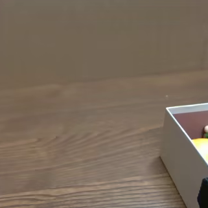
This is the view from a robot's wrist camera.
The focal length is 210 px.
<question>Operator question: is the container located at [178, 152] on the right of the gripper?</question>
<answer>Yes</answer>
